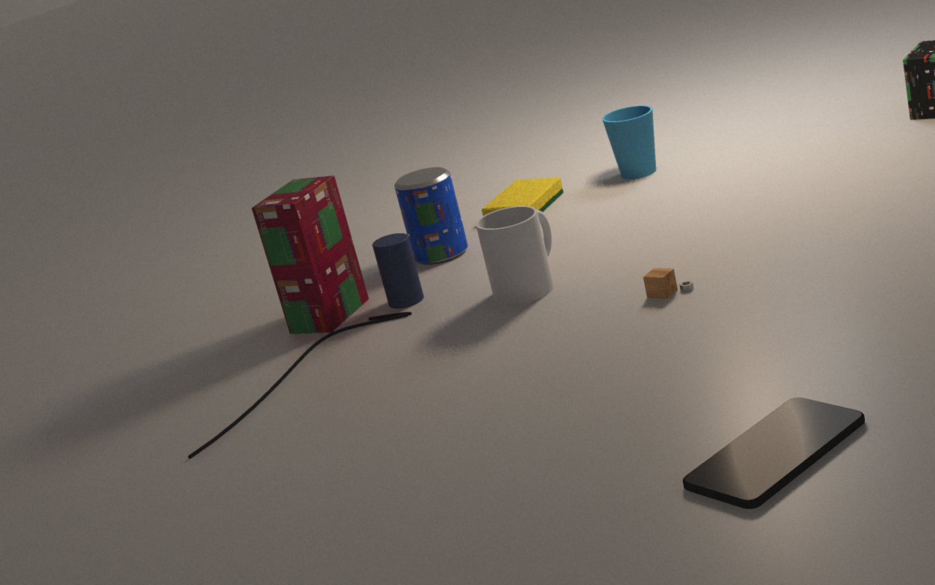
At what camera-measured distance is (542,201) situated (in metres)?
1.868

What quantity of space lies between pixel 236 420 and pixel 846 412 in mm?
637

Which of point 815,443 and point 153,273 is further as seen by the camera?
point 153,273

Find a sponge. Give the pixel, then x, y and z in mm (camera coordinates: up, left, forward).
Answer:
(527, 194), at (133, -81, 1878)

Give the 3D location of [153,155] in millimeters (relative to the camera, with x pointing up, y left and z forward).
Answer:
(278, 639, 2789)

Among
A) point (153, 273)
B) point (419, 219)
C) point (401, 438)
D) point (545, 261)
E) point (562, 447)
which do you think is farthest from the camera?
point (153, 273)

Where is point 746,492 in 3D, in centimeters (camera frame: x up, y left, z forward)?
(-15.7, -22.0, 108.2)

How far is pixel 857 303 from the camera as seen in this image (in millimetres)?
1374

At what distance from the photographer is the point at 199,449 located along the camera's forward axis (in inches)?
55.45

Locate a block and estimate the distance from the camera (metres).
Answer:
[660,283], 1.491 metres

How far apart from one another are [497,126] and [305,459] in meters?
1.134

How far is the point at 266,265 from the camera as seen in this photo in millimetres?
1937

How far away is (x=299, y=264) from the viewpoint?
1612 millimetres

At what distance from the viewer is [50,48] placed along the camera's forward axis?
15.770ft

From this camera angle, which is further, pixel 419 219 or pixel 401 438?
pixel 419 219

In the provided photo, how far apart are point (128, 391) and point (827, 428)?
2.761 feet

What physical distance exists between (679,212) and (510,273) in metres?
0.292

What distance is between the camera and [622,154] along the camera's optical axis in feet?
6.228

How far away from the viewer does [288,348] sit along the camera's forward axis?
1622 millimetres
